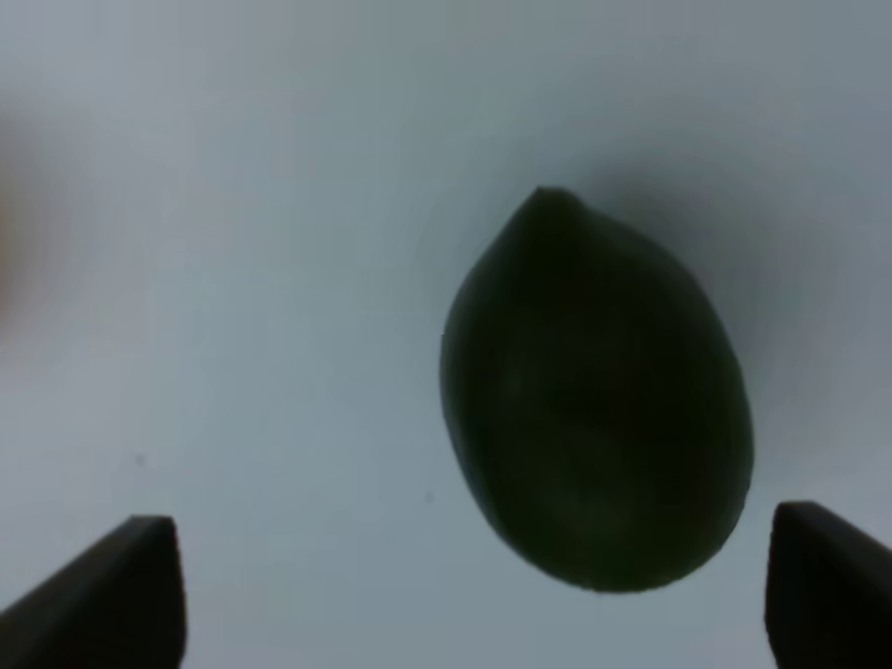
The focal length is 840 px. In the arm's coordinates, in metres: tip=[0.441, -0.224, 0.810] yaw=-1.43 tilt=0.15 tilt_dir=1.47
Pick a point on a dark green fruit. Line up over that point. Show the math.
Dark green fruit: pixel (595, 410)
Where the gripper would land: (496, 437)
Gap right in the picture ≈ 0.018 m
Gap up in the picture ≈ 0.008 m
Picture right, in the arm's axes = (cos(yaw), sin(yaw)) = (cos(-1.43), sin(-1.43)) = (0.140, -0.990)
Picture up, in the arm's axes = (-sin(yaw), cos(yaw)) = (0.990, 0.140)
Move = gap right · picture right + gap up · picture up = 0.018 · (0.140, -0.990) + 0.008 · (0.990, 0.140) = (0.010, -0.017) m
New position = tip + move = (0.441, -0.224) + (0.010, -0.017) = (0.451, -0.241) m
Distance to move = √(0.010² + (-0.017)²) = 0.01972 m
Already lined up (within 0.02 m)? 0.01972 < 0.02, so yes
